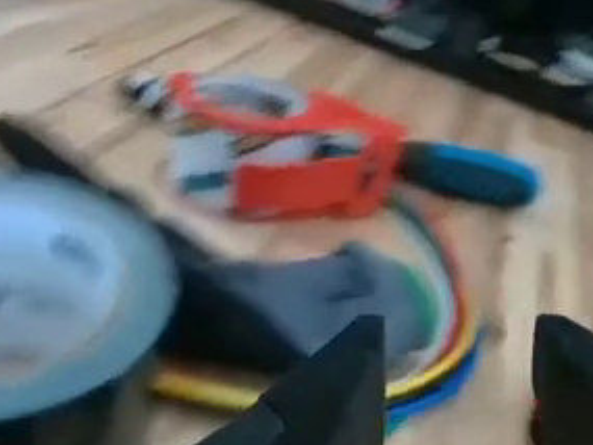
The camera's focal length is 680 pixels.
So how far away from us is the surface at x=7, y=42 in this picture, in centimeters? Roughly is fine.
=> 50
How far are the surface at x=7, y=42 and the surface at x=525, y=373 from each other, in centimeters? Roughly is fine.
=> 41
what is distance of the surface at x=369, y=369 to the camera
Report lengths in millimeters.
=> 83
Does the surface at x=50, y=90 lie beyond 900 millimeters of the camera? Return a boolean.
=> false
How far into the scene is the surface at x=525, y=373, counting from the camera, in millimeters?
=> 329
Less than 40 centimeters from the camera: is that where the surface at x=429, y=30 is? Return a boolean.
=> false
